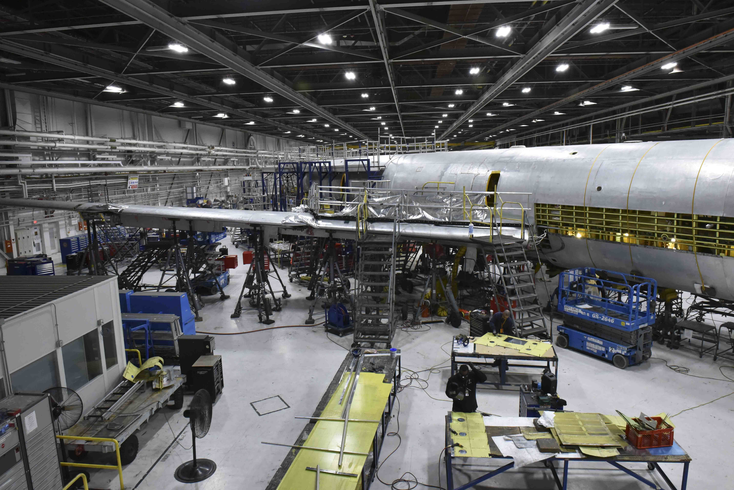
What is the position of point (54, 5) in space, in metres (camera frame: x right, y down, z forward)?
(-9.24, -7.10, 12.30)

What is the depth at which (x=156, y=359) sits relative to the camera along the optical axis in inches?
399

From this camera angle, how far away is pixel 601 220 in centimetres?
1277

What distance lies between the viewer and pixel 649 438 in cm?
653

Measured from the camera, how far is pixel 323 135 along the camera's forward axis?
4881 centimetres

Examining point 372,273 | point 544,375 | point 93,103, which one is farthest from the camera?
point 93,103

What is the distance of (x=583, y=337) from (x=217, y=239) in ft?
79.9

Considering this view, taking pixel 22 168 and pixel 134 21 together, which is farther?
pixel 22 168

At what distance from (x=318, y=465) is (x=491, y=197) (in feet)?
39.0

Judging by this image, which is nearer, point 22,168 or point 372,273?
point 372,273

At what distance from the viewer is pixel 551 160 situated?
14305mm

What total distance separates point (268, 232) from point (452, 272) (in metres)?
7.36

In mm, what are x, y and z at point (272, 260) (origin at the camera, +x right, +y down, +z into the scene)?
(-4724, 786, 20672)

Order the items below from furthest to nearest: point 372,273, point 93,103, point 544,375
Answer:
1. point 93,103
2. point 372,273
3. point 544,375

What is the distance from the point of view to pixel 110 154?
24047 mm

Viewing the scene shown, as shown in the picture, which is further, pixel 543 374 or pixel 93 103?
pixel 93 103

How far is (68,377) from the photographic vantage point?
849 cm

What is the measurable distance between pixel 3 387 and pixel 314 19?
14.4 meters

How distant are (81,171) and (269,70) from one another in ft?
37.8

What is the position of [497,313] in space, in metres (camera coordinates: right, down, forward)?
(3.76, 1.98, 11.99)

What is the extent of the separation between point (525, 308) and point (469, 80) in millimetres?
12005

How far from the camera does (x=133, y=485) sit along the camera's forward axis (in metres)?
7.44

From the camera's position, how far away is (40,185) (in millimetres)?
20703
